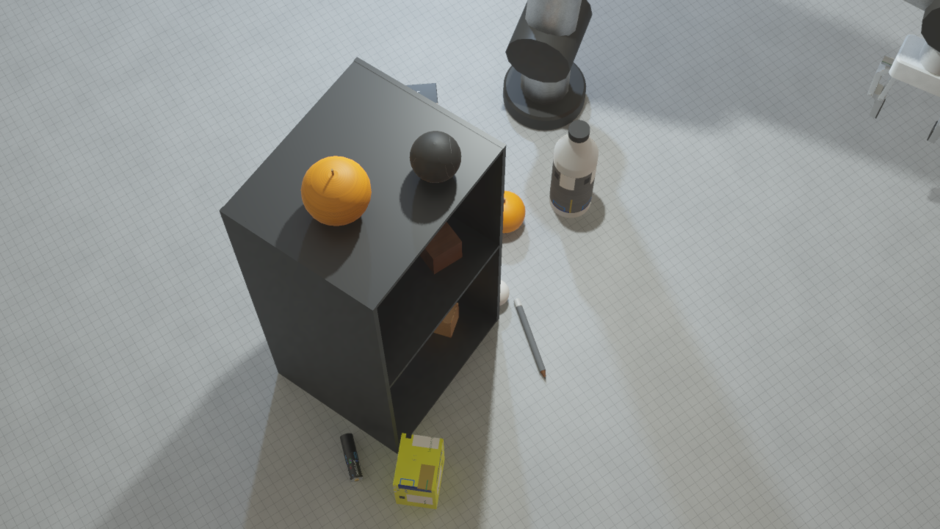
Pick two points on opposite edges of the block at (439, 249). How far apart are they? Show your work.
Real span ≈ 5.2 cm
Endpoints: (424, 261), (458, 236)
Span in pixels = √((458 − 424)² + (261 − 236)²) = 42 px
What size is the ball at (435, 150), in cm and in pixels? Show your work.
Real span ≈ 5.5 cm
Endpoints: (435, 131), (435, 182)
Span in pixels = 182 − 131 = 51 px
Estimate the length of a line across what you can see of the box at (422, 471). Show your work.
Real span ≈ 6.0 cm
Endpoints: (396, 467), (441, 474)
Span in pixels = √((441 − 396)² + (474 − 467)²) = 46 px
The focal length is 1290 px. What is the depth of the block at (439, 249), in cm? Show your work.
Distance from the camera = focal length × real span / span in pixels = 1290 × 5.2 / 42 = 159.7 cm
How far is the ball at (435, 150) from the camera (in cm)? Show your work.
Distance from the camera = focal length × real span / span in pixels = 1290 × 5.5 / 51 = 139.1 cm
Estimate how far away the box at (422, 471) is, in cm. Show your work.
Distance from the camera = focal length × real span / span in pixels = 1290 × 6.0 / 46 = 168.3 cm
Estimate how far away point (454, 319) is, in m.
1.830
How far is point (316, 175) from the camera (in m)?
1.355
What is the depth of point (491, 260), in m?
1.709
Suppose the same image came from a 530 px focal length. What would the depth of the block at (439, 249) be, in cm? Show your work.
Distance from the camera = focal length × real span / span in pixels = 530 × 5.2 / 42 = 65.6 cm
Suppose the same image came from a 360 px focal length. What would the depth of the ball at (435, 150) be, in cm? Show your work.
Distance from the camera = focal length × real span / span in pixels = 360 × 5.5 / 51 = 38.8 cm
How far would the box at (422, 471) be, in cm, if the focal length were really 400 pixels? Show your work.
Distance from the camera = focal length × real span / span in pixels = 400 × 6.0 / 46 = 52.2 cm
